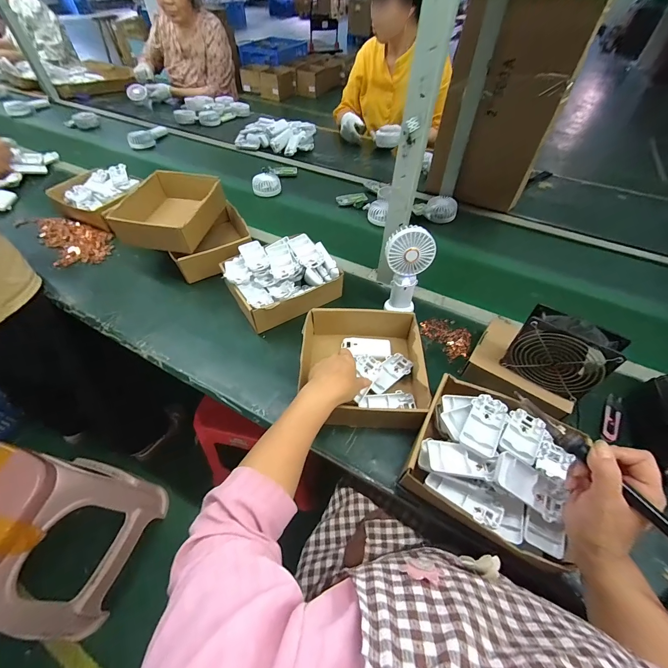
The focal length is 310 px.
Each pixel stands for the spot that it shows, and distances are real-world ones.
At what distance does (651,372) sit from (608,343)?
8.77 inches

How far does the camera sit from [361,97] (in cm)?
139.4

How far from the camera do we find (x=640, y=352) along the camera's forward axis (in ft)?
2.604

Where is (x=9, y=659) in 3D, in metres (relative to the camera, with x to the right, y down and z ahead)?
(-0.953, 0.956, 0.901)

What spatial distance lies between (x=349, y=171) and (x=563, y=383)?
39.38 inches

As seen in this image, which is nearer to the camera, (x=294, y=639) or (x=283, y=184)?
(x=294, y=639)

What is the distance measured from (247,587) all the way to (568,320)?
49.0cm

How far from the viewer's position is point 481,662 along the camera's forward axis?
7.92 inches

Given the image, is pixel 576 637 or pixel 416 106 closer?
pixel 576 637

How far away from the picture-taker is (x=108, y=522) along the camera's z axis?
3.299ft

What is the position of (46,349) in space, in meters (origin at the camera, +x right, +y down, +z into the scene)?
(-0.696, 0.037, 0.742)

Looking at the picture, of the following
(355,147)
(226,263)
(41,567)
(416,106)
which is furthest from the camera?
(355,147)

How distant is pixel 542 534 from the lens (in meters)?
0.380

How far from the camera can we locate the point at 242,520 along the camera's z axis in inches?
12.67

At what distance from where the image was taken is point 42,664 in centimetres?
94.5

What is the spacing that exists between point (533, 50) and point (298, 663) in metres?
1.149

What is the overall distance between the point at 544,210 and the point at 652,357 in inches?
23.72

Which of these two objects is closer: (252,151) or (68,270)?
(68,270)

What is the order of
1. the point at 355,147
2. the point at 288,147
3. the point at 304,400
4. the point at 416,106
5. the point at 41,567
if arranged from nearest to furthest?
the point at 304,400 < the point at 416,106 < the point at 41,567 < the point at 288,147 < the point at 355,147

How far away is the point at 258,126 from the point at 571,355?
54.16 inches

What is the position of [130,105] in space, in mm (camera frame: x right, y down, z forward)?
(-1080, -1208, 1626)

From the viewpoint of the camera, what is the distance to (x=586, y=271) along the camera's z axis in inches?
34.12

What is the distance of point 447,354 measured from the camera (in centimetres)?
60.5
